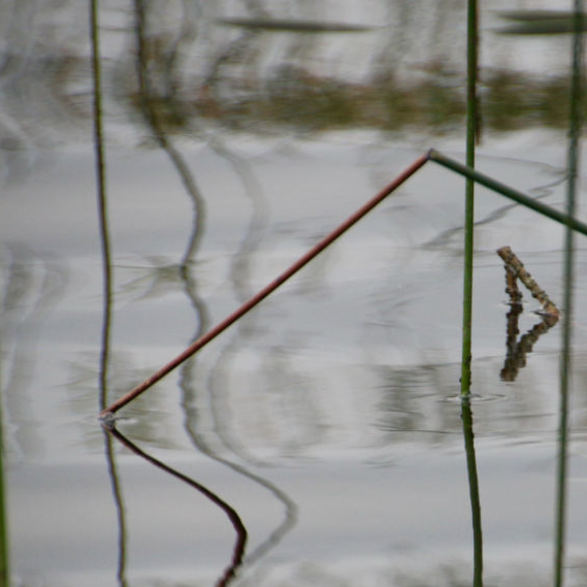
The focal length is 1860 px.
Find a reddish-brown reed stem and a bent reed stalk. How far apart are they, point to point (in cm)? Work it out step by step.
Reddish-brown reed stem: pixel (267, 288), depth ≈ 117.2 cm
Bent reed stalk: pixel (575, 228), depth ≈ 95.9 cm
Gap across the image ≈ 18.8 cm
Depth gap = 117.2 - 95.9 = 21.3 cm
Straight-line distance = sqrt(gap across the image^2 + depth gap^2) = sqrt(18.8^2 + 21.3^2) = 28.4 cm
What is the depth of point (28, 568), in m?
1.07
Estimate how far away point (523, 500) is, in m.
1.14
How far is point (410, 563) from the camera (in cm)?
107.8
